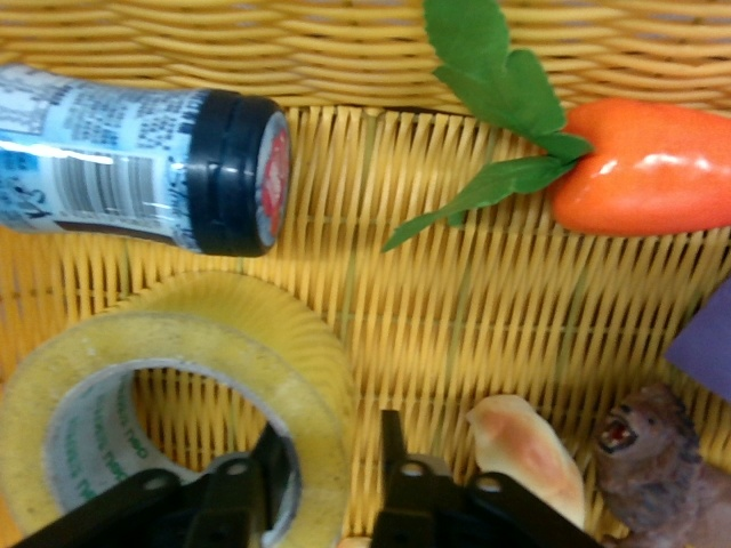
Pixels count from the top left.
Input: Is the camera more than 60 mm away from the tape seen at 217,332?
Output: Yep
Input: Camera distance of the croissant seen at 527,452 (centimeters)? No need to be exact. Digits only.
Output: 16
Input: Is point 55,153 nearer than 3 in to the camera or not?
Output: Nope
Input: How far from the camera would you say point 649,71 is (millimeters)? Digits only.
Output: 124
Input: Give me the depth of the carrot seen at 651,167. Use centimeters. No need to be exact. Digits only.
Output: 12
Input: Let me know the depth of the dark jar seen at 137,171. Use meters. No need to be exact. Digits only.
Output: 0.11
